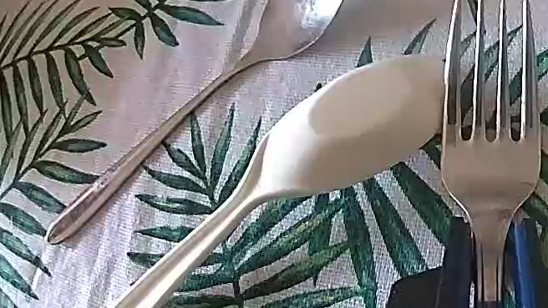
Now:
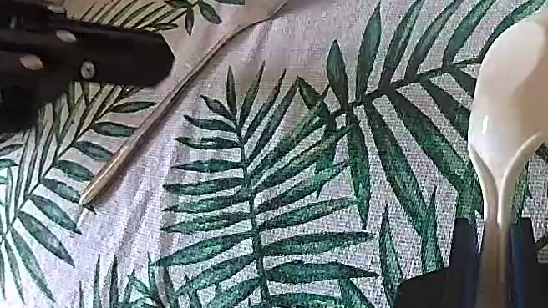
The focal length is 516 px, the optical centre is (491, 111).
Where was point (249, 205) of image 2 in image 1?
[234, 288]
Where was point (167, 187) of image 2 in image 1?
[132, 255]
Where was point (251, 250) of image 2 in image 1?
out of view
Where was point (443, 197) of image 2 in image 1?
hidden
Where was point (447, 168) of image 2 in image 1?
hidden
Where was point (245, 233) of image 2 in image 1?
out of view
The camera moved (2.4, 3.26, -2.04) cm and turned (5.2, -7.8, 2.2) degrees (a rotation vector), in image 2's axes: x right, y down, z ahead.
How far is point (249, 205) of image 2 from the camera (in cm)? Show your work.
In image 1: (234, 288)
Lens distortion: too large to triangulate
Depth by eye ~ 14.5 cm
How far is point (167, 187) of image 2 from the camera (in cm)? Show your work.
In image 1: (132, 255)
Lens distortion: too large to triangulate
Depth by eye ~ 15.3 cm
